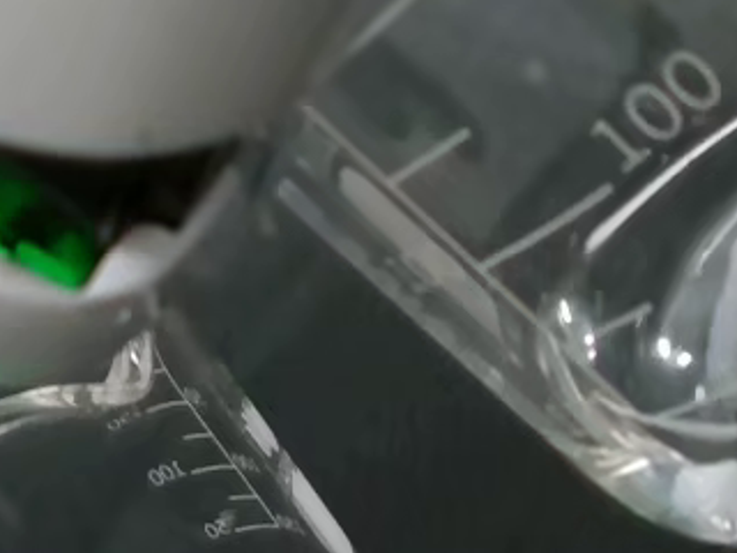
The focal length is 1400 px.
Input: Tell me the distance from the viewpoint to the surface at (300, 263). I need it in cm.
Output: approximately 39.5cm
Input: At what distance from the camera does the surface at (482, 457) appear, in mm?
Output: approximately 289mm
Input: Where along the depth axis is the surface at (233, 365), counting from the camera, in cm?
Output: approximately 37.0cm
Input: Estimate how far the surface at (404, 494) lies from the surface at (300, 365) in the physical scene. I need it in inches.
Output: approximately 2.7in
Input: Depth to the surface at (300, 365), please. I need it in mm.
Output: approximately 352mm
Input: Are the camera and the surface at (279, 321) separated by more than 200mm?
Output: yes
